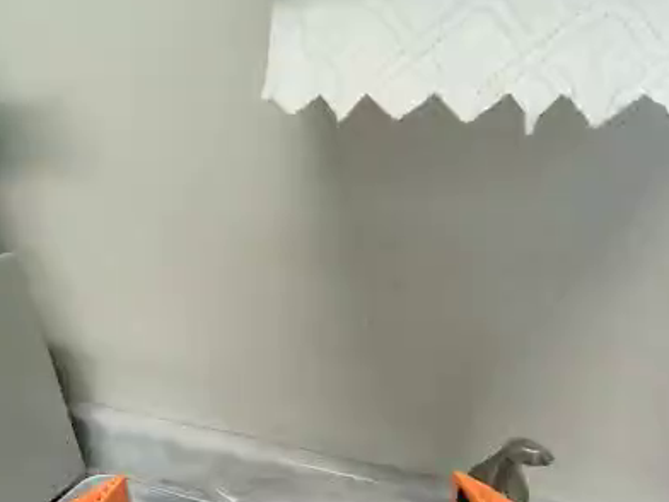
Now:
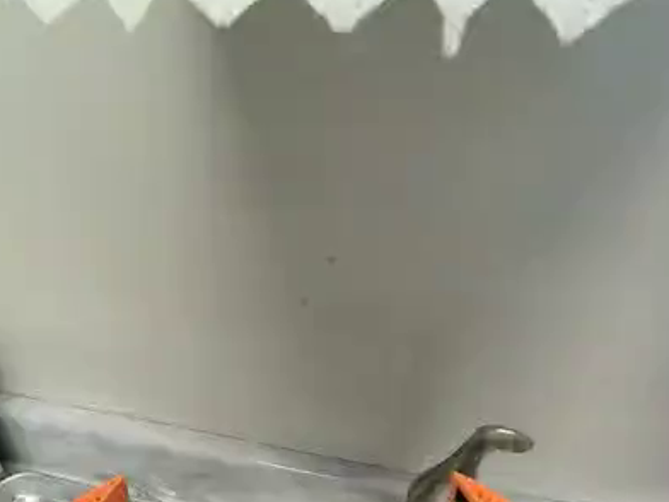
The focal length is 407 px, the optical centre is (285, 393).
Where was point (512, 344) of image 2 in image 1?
[551, 362]
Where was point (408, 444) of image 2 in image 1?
[457, 455]
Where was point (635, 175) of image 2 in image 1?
[648, 224]
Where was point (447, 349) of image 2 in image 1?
[494, 366]
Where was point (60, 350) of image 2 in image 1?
[151, 365]
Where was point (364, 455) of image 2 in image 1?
[415, 465]
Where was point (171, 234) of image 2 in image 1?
[265, 269]
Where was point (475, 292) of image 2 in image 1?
[518, 318]
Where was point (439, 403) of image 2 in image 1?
[486, 416]
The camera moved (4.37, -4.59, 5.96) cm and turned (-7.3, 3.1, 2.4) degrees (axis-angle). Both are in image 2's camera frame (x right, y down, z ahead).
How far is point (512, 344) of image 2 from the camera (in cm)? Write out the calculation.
Match in image 1: (551, 362)
Lens distortion: small
Corrected for the turn = (551, 362) rotated by (7.3, -3.1, -2.4) degrees = (523, 300)
Disparity in y = 300 − 344 = -44 px
Pixels from centre = 300 − 393 = -93 px
Depth = (focal length × move down − pixels from centre × move ahead) ÷ disparity = (407 × (-4.59) − (-93) × 5.96) ÷ (-44) = (-1868.13 − (-554.28)) ÷ (-44) = -1313.85 ÷ (-44) = 29.9 cm
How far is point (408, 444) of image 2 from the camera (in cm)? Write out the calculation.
Match in image 1: (457, 455)
Lens distortion: small
Corrected for the turn = (457, 455) rotated by (7.3, -3.1, -2.4) degrees = (431, 395)
Disparity in y = 395 − 444 = -49 px
Pixels from centre = 395 − 393 = 2 px
Depth = (focal length × move down − pixels from centre × move ahead) ÷ disparity = (407 × (-4.59) − 2 × 5.96) ÷ (-49) = (-1868.13 − 11.92) ÷ (-49) = -1880.05 ÷ (-49) = 38.4 cm
